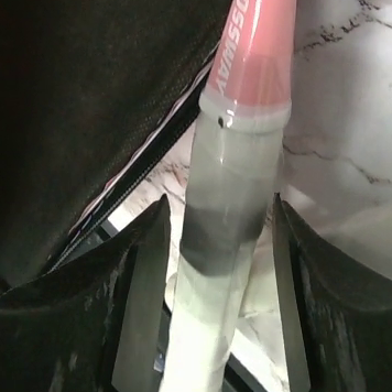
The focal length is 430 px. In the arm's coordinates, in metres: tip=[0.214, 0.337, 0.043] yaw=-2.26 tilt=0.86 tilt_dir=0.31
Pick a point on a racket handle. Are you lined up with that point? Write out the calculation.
Racket handle: pixel (241, 129)
Spot straight below the gripper: (221, 210)
Error right in the image ≈ 0.022 m
Error up in the image ≈ 0.040 m
Image right, in the arm's axes = (cos(yaw), sin(yaw)) = (cos(-2.26), sin(-2.26)) = (-0.636, -0.772)
Image up, in the arm's axes = (-sin(yaw), cos(yaw)) = (0.772, -0.636)
Move = error right · image right + error up · image up = 0.022 · (-0.636, -0.772) + 0.040 · (0.772, -0.636) = (0.017, -0.042) m
Goal = tip + move = (0.214, 0.337) + (0.017, -0.042) = (0.231, 0.295) m
Length of the move = √(0.017² + (-0.042)²) = 0.045 m
Lined up (within 0.02 m)? 0.045 ≥ 0.02, so no
